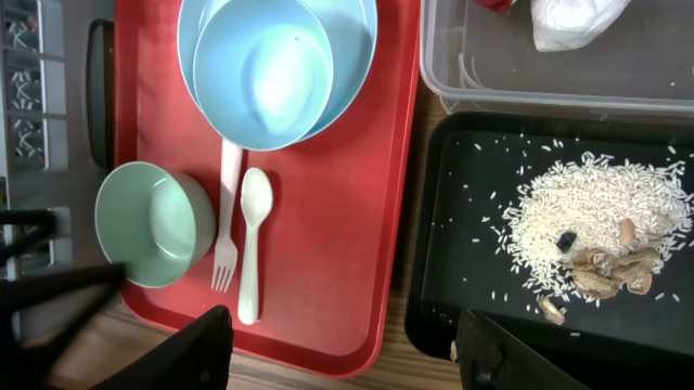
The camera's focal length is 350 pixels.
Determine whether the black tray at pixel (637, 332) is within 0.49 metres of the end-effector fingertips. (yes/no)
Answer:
Yes
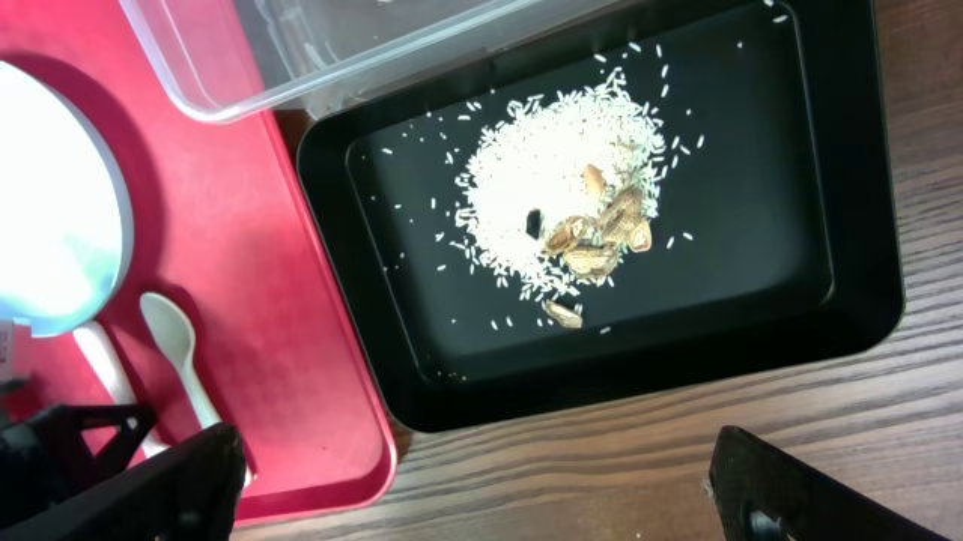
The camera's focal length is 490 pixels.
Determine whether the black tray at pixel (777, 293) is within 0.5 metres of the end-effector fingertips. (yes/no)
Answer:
Yes
